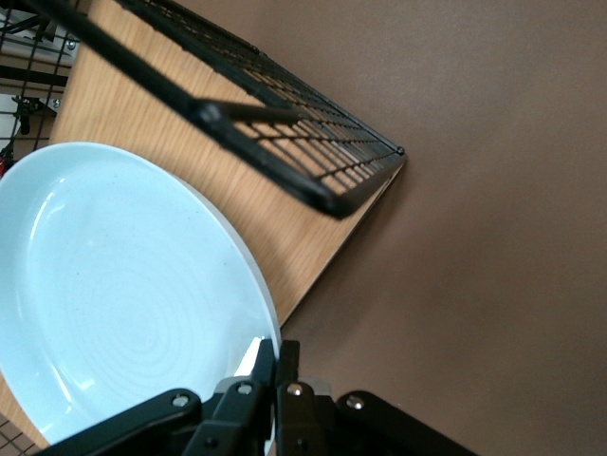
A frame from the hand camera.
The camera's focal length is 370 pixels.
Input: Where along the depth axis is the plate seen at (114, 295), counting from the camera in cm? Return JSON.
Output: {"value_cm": 19.4}
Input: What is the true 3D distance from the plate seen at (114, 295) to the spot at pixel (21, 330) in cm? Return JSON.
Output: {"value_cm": 6.9}
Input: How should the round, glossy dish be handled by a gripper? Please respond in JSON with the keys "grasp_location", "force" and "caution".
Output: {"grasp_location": "the rim", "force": "gentle but secure", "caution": "Keep it level and avoid knocking it against nearby objects, as it may be breakable."}
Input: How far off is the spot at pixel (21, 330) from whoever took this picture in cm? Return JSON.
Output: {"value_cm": 21.0}
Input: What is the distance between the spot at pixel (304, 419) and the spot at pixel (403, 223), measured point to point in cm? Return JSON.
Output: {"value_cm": 22.7}
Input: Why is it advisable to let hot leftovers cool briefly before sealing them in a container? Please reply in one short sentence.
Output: Brief cooling allows steam to escape, which reduces condensation inside the container.
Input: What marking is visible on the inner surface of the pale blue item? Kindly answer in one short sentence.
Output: Its inner surface bears faint concentric rings.
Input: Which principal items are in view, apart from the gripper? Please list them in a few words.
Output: Plate, black wire rack, wooden board, brown surface.
